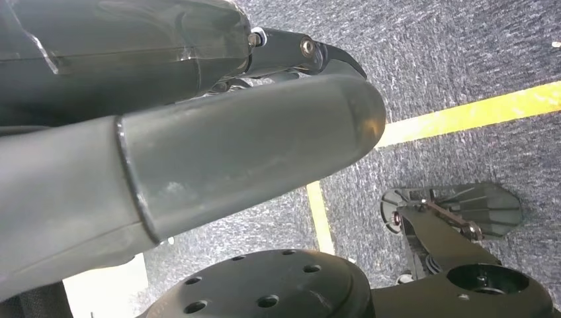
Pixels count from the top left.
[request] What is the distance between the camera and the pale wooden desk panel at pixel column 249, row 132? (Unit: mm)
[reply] not in view
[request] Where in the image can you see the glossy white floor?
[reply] can't see any glossy white floor
